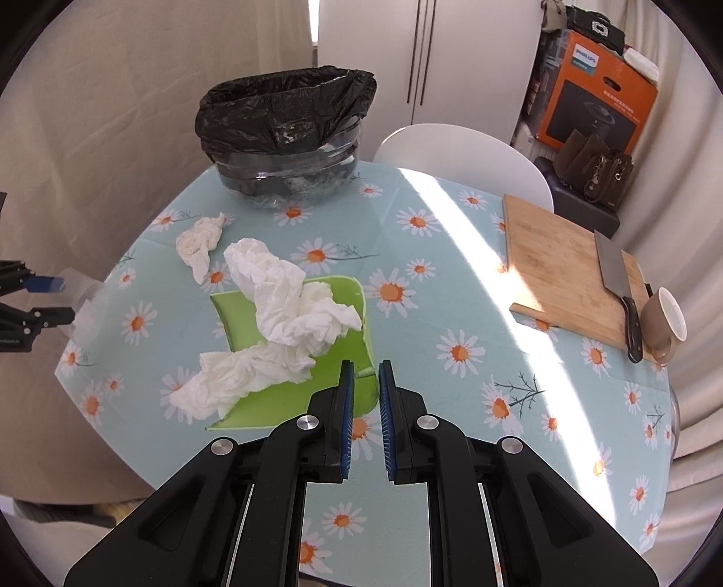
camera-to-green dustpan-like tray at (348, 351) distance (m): 0.124
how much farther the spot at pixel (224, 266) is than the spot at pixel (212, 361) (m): 0.206
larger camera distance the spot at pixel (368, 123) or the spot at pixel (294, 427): spot at pixel (368, 123)
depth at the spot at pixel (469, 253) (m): 0.361
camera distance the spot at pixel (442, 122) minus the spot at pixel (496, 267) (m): 0.753
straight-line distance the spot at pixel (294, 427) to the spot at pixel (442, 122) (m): 1.423
